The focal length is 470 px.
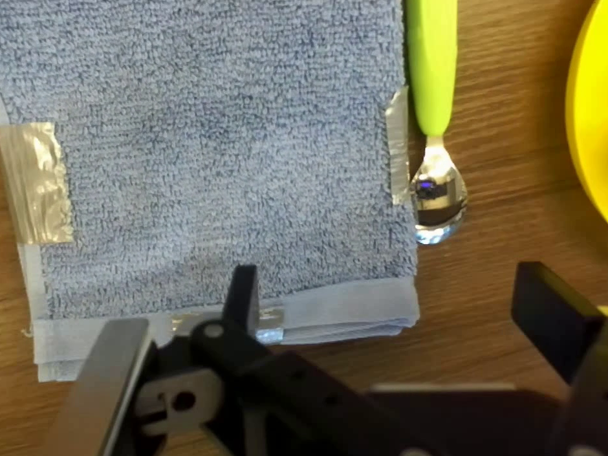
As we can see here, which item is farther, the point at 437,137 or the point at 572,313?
the point at 437,137

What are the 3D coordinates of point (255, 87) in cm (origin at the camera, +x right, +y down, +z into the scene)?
(-2.0, -5.7, 19.4)

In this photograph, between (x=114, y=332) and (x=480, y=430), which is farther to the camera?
(x=114, y=332)

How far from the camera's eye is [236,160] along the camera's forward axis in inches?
7.94

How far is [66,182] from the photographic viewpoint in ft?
0.647

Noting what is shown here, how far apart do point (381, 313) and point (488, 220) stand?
69mm

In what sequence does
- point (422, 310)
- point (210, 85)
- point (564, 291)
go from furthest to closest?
point (422, 310) → point (210, 85) → point (564, 291)

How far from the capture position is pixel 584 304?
0.129m

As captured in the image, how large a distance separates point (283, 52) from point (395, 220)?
0.084m

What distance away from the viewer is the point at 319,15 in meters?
0.188

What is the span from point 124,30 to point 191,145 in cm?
5.1

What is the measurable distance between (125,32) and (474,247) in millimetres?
179

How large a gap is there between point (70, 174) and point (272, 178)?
0.084 m

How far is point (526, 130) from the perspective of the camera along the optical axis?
21.8cm

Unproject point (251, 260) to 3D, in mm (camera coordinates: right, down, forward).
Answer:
(-23, 14, 209)

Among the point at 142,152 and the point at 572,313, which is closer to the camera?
the point at 572,313

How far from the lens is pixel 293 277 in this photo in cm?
20.9

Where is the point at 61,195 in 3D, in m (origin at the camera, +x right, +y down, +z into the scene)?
(-0.100, -0.014, 0.196)

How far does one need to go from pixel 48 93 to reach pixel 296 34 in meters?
0.102

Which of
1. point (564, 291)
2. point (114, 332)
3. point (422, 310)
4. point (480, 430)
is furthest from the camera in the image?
point (422, 310)

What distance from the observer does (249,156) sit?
7.93 inches

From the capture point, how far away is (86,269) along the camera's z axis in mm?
201

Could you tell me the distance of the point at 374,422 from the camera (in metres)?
0.077
